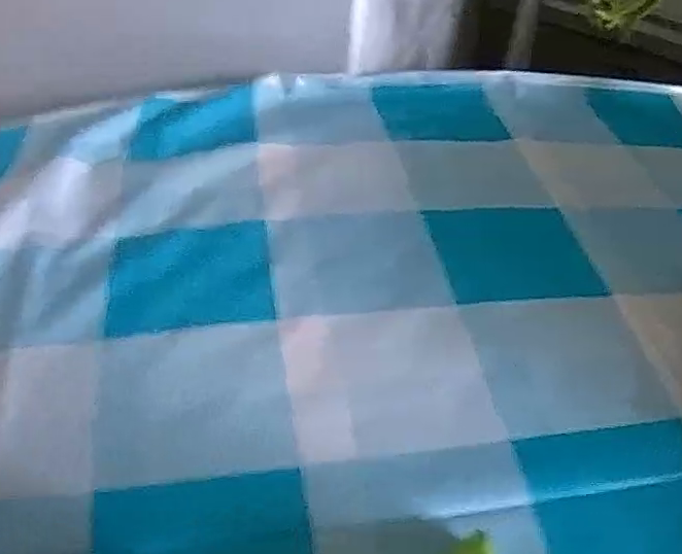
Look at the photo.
Tell me how far into the scene pixel (28, 38) sits, measured from the camera. Round it. Use a full sentence.
=> Seen from the camera, pixel (28, 38) lies at a depth of 41 cm.
Which one's nearer, pixel (348, 374) or pixel (179, 134)? Use a full sentence.
=> Of pixel (348, 374) and pixel (179, 134), the camera is closer to pixel (348, 374).
Which is closer to where the photo was taken from, pixel (573, 85) or pixel (540, 219)? Use a full sentence.
=> When pixel (573, 85) and pixel (540, 219) are compared by distance to the camera, the closer is pixel (540, 219).
Pixel (540, 219) from pixel (573, 85), distance? Round it. Use a full sentence.
=> The direct distance between pixel (540, 219) and pixel (573, 85) works out to 14 cm.
How far back from the lens is pixel (337, 480)? Round it. Use a full sentence.
=> Pixel (337, 480) sits 19 cm from the camera.
